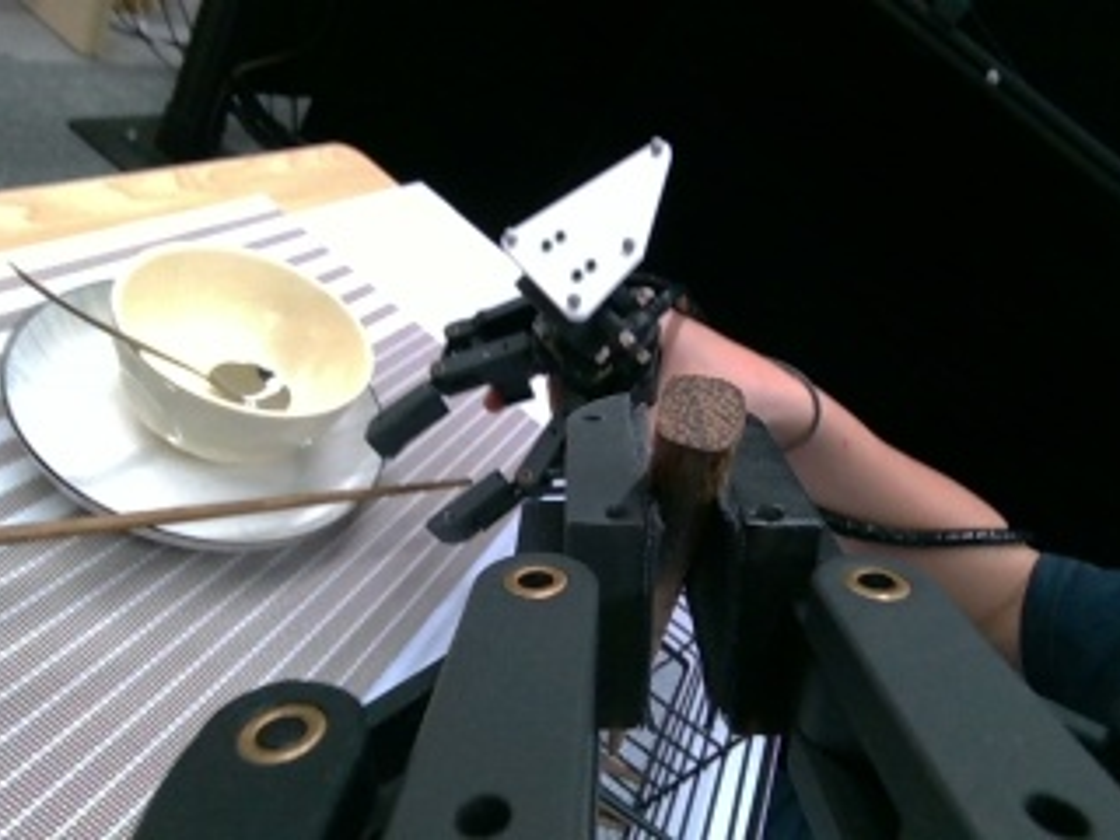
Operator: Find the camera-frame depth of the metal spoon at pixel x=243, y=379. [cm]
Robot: The metal spoon at pixel x=243, y=379 is at a depth of 39.8 cm.
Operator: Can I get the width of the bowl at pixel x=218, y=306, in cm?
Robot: The real-world width of the bowl at pixel x=218, y=306 is close to 11.9 cm.
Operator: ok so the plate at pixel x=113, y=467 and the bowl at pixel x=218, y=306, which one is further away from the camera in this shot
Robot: Checking the plate at pixel x=113, y=467 against the bowl at pixel x=218, y=306, the farther from the camera turns out to be the bowl.
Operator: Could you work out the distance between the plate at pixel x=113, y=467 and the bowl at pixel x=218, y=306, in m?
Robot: The actual distance between the plate at pixel x=113, y=467 and the bowl at pixel x=218, y=306 is close to 0.101 m.
